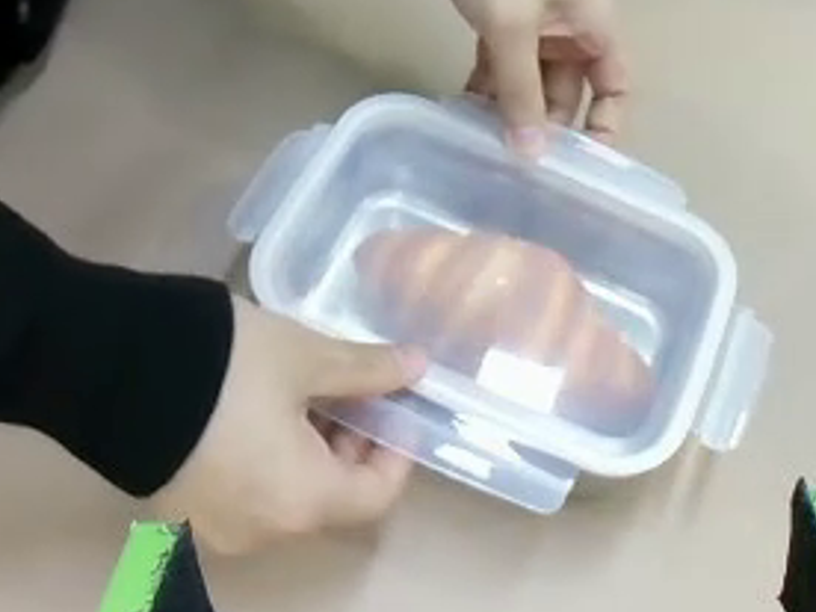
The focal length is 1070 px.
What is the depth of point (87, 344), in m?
0.316
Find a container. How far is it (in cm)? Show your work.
Location: (563, 288)
Opposite edges: (257, 176), (746, 421)
Apparent size = sqrt((746 - 257)^2 + (421 - 176)^2) = 547 px
Physical size ≈ 24.3 cm
Distance from the camera = focal length * physical size / apparent size = 1070 * 24.3 / 547 = 47.5 cm
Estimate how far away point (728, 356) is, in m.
0.473
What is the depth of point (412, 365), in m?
0.404
